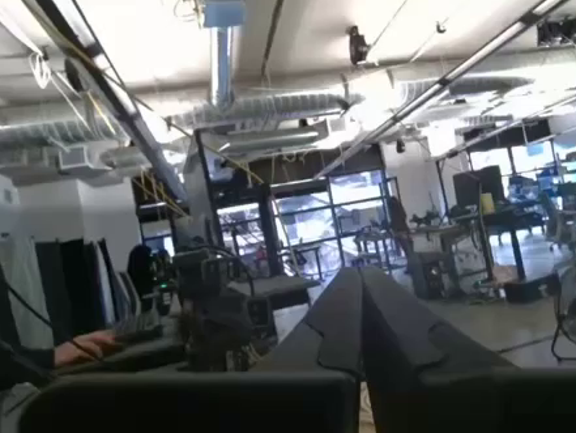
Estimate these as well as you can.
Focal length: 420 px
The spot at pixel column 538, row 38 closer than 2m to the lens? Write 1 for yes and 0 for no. 0
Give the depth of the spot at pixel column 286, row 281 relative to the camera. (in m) 1.5
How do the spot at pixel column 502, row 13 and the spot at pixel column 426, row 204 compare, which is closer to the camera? spot at pixel column 502, row 13
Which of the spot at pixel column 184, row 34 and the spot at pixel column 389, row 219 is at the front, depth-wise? spot at pixel column 184, row 34
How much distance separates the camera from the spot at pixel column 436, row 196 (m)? 5.3
